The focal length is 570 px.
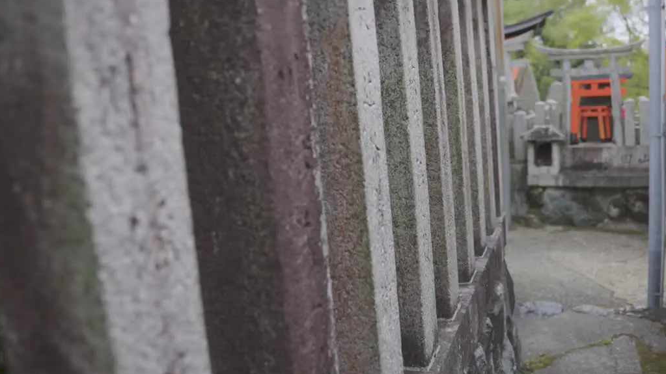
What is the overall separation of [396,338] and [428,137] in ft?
4.06

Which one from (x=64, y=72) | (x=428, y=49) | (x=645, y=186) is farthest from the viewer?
(x=645, y=186)

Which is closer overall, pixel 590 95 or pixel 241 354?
pixel 241 354

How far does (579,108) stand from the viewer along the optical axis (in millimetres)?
14629

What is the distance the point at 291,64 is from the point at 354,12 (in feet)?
1.91

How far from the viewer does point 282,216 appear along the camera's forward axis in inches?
57.2

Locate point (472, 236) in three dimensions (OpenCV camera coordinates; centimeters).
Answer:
(102, 36, 415)

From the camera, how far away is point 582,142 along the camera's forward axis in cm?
1461

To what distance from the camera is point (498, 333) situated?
469cm

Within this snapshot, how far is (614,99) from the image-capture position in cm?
1403

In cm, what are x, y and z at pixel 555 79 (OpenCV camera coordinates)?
(921, -444, 2351)

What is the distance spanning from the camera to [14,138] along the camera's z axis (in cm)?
94

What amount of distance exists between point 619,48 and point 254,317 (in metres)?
16.4

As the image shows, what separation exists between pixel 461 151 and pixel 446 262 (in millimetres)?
955

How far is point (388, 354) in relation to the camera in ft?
7.10

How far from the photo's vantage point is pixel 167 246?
3.51ft

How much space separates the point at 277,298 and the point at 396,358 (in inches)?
37.2

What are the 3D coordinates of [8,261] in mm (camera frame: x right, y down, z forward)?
(-554, 127, 983)

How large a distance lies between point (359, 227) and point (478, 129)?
2683 millimetres

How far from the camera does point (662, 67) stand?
23.7 feet

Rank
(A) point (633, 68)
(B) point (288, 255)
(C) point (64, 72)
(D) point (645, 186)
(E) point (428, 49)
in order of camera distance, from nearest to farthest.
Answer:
(C) point (64, 72), (B) point (288, 255), (E) point (428, 49), (D) point (645, 186), (A) point (633, 68)

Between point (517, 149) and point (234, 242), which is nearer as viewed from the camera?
point (234, 242)
